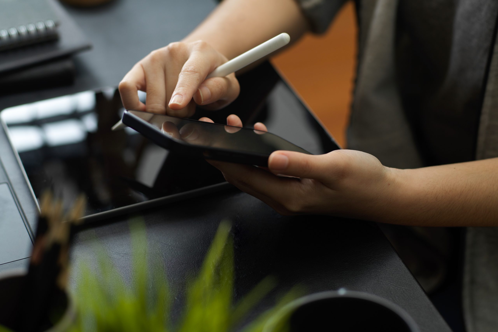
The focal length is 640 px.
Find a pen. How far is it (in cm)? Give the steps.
Position in the image: (242, 60)
Opposite edges: (112, 129), (290, 37)
Span in pixels = sqrt((290 - 112)**2 + (129 - 37)**2) = 200 px
Actual span ~ 16.0 cm
Distance = focal length * actual span / span in pixels = 640 * 16.0 / 200 = 51.2 cm
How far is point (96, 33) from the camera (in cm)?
69.7
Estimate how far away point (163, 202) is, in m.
0.49
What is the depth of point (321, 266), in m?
0.44
